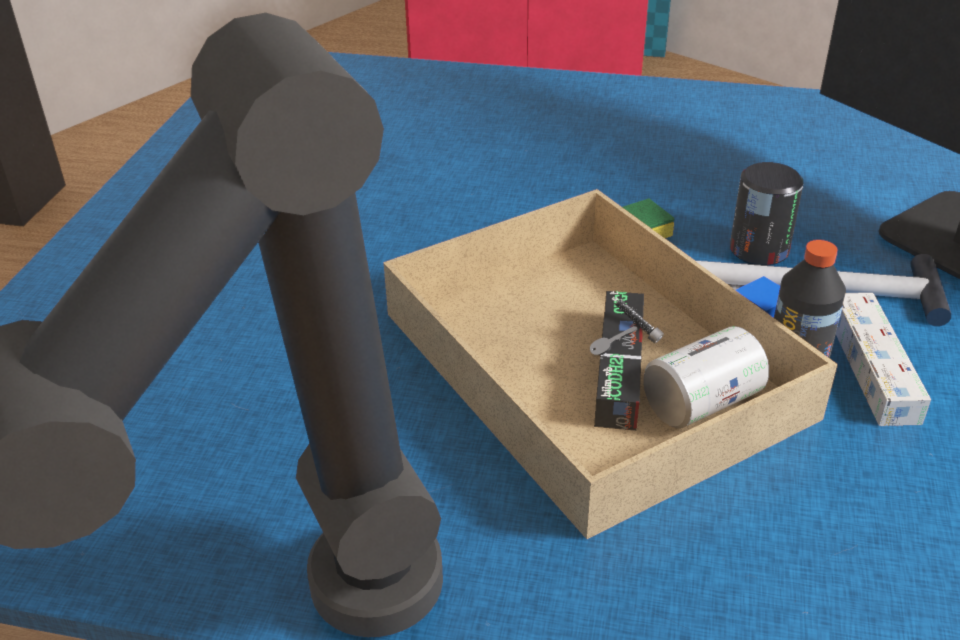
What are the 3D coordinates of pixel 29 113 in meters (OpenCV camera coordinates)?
(-1.295, -0.593, 2.964)

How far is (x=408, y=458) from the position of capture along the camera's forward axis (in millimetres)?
1032

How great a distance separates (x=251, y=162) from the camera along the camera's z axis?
1.884 ft

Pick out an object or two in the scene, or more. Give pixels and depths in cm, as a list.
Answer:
- can (766, 213): 123.6 cm

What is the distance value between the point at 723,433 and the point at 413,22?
1.890 metres

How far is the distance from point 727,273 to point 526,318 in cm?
25.2

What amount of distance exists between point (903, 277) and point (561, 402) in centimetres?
45.5

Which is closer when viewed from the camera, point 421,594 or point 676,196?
point 421,594

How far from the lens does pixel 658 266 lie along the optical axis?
4.011ft

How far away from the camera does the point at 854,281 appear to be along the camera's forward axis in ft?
4.002

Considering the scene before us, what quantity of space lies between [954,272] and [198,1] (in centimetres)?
309.8

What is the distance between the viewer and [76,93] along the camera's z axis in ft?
11.370

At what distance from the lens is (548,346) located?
116.3cm

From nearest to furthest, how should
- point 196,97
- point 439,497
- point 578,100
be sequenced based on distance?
1. point 196,97
2. point 439,497
3. point 578,100

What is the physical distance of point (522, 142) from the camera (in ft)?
5.084

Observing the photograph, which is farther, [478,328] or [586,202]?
[586,202]

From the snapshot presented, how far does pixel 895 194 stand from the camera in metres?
1.416

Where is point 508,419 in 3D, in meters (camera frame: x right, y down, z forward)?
(0.028, 0.098, 1.012)
